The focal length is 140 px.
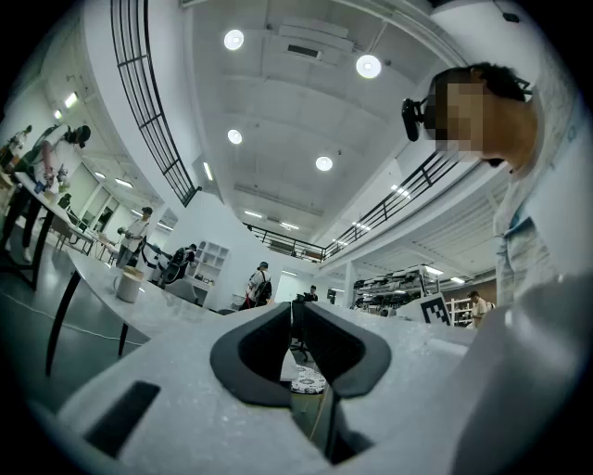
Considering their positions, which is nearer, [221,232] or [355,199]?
[221,232]

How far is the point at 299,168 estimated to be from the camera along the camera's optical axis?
5.521 meters

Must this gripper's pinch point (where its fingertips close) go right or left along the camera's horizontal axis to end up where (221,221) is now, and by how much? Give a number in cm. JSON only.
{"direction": "left", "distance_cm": 248.2}

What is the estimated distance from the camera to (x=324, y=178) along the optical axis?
5625 mm

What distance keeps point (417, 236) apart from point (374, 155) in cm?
314.2

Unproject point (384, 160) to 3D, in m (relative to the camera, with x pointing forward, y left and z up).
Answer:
(3.546, -2.696, 2.206)

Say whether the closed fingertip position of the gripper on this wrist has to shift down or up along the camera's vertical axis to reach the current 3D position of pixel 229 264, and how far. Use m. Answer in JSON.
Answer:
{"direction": "down", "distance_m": 0.866}

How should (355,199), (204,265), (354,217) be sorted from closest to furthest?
(204,265), (355,199), (354,217)

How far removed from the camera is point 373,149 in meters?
4.000

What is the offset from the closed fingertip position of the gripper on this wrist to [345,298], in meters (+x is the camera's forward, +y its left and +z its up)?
(3.348, -1.314, -1.690)

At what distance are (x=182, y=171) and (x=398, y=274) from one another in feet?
21.191

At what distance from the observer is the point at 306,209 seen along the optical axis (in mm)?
7396

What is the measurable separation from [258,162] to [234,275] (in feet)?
15.274

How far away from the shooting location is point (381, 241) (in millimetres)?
2924

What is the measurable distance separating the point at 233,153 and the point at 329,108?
4.197 metres

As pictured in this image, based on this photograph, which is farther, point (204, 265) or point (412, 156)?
point (204, 265)

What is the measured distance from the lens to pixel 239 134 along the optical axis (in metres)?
3.781

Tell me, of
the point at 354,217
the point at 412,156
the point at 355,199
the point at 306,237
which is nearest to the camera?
the point at 412,156

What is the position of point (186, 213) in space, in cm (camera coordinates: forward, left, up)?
(411.7, 379.5, 68.7)

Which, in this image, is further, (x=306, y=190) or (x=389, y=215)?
(x=306, y=190)

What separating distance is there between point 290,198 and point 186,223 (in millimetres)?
4785

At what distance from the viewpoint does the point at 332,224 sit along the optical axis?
21.297ft

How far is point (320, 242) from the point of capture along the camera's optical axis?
777.7 cm

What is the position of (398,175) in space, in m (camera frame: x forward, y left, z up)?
(4.561, -4.055, 2.283)

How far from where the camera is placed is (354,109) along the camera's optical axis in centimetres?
324.3

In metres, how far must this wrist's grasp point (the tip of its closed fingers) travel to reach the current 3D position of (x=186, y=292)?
2.333

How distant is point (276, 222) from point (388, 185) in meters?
6.085
